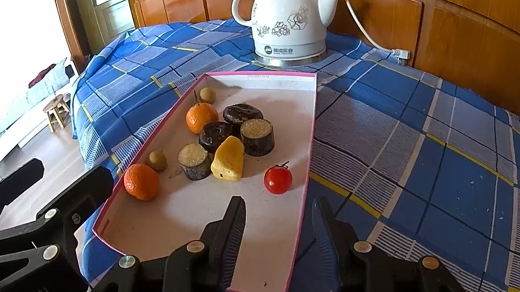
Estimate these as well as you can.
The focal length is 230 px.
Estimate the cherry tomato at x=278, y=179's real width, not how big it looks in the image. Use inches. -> About 1.0 in.
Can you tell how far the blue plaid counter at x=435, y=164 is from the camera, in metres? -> About 0.238 m.
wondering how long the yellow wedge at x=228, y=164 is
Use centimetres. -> About 4.5 cm.
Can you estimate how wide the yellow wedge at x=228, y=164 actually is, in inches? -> About 1.2 in.
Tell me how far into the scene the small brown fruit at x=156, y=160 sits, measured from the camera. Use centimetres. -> About 23.5 cm.
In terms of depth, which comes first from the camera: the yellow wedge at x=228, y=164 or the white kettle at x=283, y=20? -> The yellow wedge.
